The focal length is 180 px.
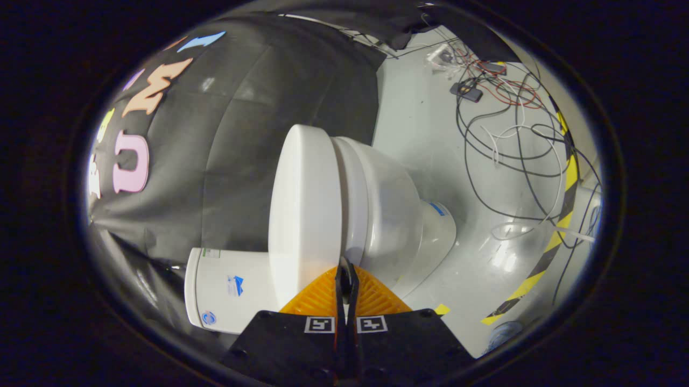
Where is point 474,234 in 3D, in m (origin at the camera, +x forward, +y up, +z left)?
(0.363, -0.101, -0.323)

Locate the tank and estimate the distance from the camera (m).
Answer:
(229, 291), 0.316 m

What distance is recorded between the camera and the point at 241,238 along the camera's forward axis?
656mm

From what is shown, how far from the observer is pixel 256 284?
0.37 metres

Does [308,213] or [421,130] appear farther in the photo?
[421,130]

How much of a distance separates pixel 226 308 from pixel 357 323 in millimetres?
434

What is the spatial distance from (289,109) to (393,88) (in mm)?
509

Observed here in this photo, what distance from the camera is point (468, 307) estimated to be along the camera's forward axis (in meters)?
0.31

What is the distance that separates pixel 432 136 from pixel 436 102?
162 mm

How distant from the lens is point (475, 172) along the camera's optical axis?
38.0 centimetres

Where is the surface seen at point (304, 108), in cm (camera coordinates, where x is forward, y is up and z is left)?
(58.5, 41.0, 17.3)

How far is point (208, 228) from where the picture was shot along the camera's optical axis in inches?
22.10

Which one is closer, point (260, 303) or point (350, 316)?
point (350, 316)

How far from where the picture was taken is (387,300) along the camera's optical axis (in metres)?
0.09

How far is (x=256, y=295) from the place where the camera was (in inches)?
13.35

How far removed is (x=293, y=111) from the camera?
570mm

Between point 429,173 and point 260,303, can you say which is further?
point 429,173

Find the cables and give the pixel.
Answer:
[520, 158]

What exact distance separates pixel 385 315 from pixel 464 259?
17.12 inches
